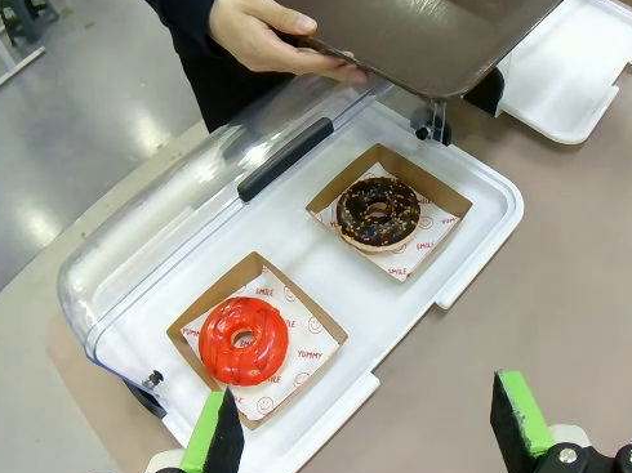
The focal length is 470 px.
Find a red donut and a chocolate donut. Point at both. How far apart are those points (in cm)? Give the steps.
Red donut: pixel (249, 365), depth ~ 42.6 cm
Chocolate donut: pixel (378, 209), depth ~ 51.5 cm
Gap in the image plane ~ 19.9 cm
Depth gap = 51.5 - 42.6 = 8.9 cm
Total distance = sqrt(gap in the image plane**2 + depth gap**2) = sqrt(19.9**2 + 8.9**2) = 21.8 cm
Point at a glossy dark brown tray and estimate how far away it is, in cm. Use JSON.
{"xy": [427, 28], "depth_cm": 39.6}
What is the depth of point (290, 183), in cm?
56.2
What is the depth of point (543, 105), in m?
0.619
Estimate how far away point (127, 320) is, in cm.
48.4
